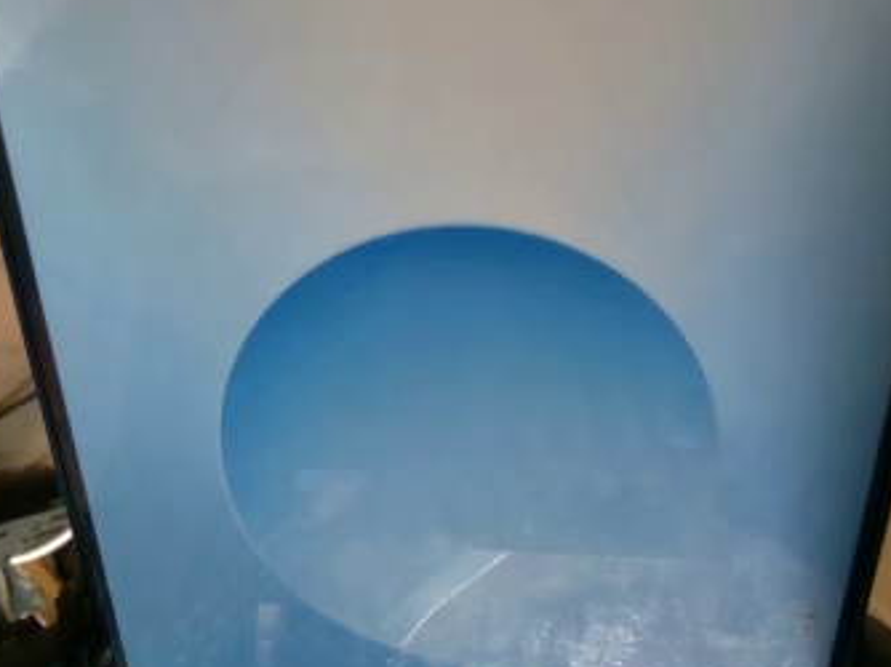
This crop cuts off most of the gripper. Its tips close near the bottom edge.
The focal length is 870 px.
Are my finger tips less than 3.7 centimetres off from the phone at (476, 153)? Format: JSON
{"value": false}
